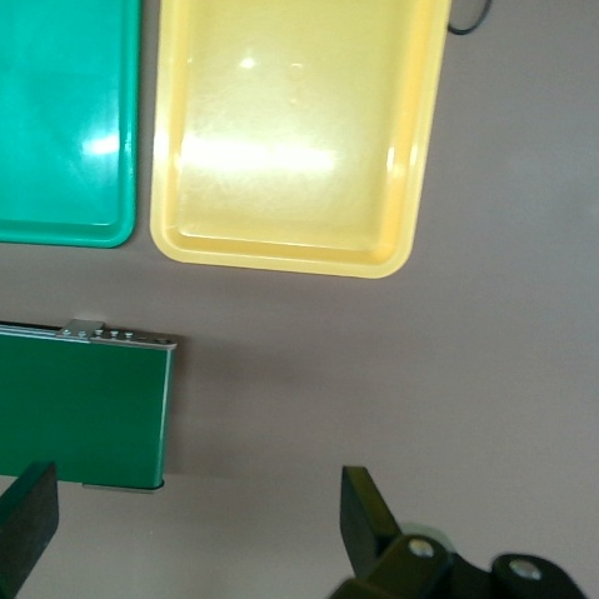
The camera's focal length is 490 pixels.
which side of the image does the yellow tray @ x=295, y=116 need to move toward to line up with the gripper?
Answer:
left
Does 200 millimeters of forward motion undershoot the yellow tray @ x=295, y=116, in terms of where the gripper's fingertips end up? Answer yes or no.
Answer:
yes
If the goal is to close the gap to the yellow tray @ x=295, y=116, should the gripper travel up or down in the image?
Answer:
up
